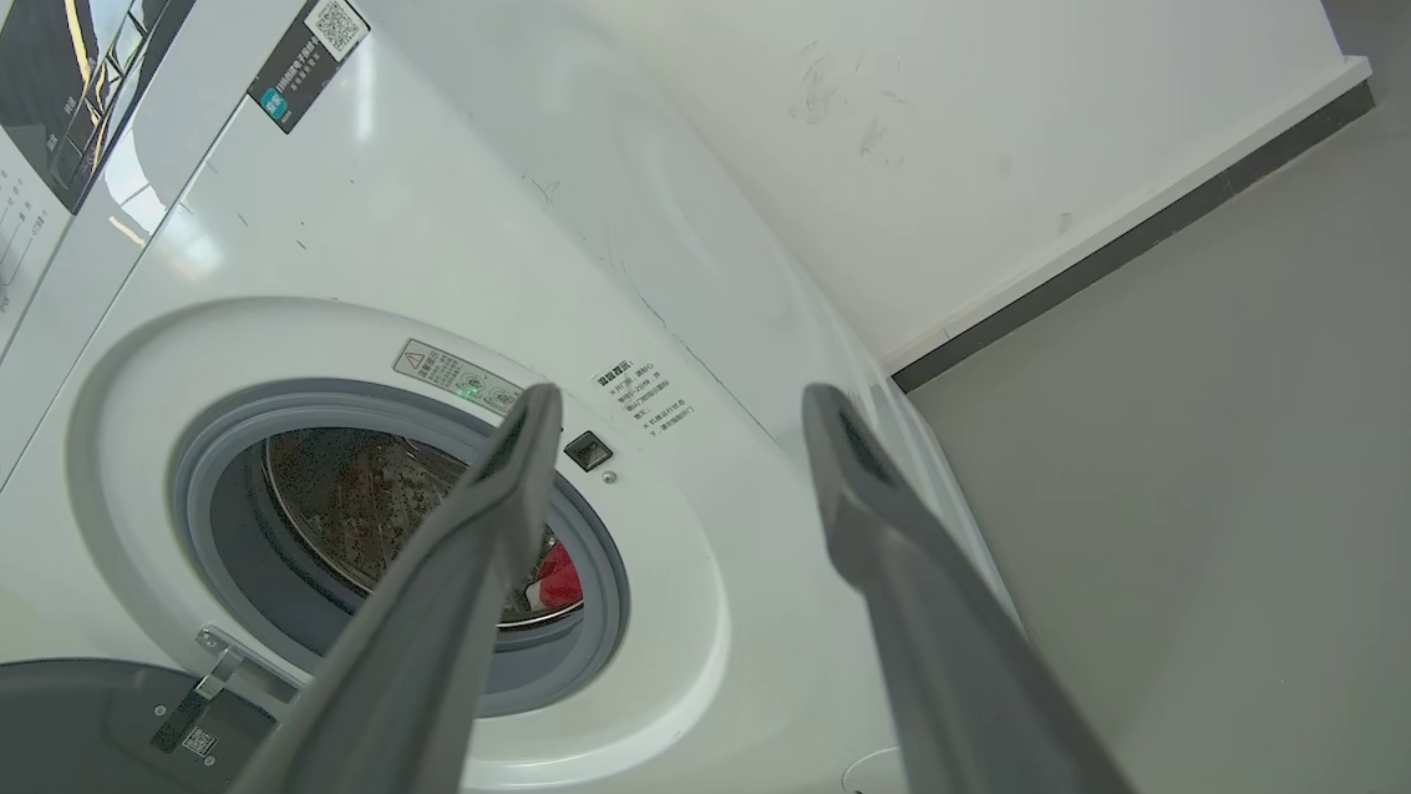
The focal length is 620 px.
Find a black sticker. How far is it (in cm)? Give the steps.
Pixel: (308, 50)
Endpoints: (281, 37), (331, 76)
Apparent size = sqrt((331 - 281)^2 + (76 - 37)^2) = 63 px
Real size: about 2.7 cm
Distance from the camera = focal length * real size / apparent size = 620 * 2.7 / 63 = 26.6 cm
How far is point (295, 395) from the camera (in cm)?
38.0
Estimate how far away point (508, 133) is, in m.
0.297
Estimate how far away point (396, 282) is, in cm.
31.4
